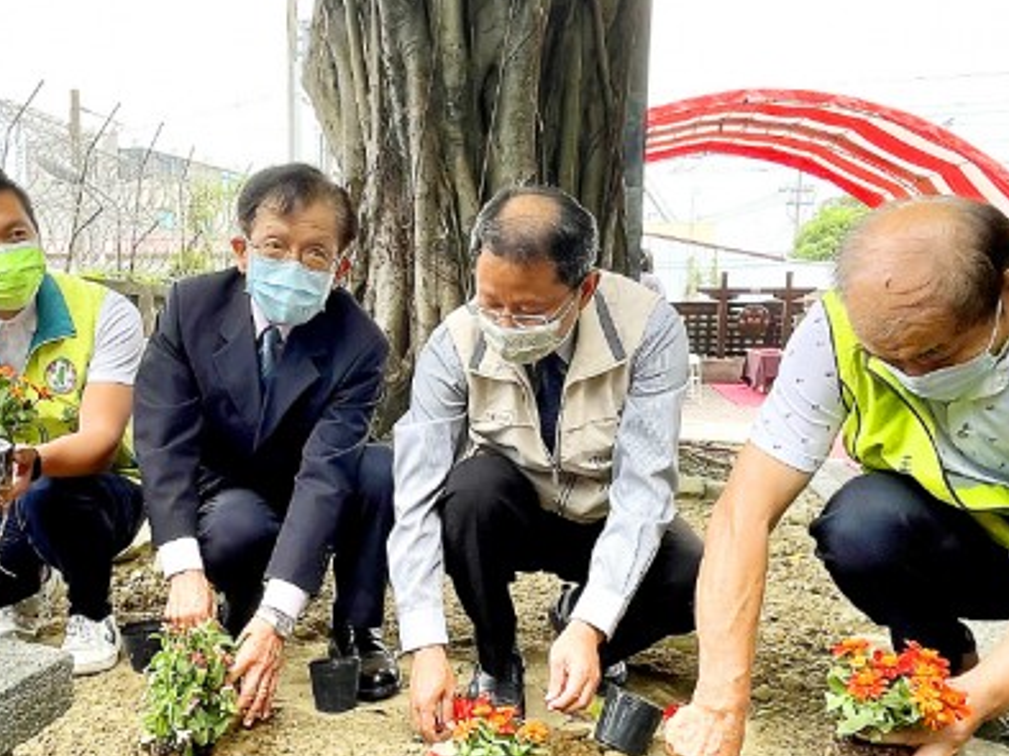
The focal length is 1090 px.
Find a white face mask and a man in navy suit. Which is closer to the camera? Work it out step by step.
White face mask: pixel (964, 372), depth ≈ 126.0 cm
Man in navy suit: pixel (272, 439), depth ≈ 199.2 cm
Comparison: 126.0 < 199.2
Closer to the camera: white face mask
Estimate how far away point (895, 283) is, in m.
1.069
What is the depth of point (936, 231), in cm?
107.4
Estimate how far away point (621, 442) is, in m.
1.736
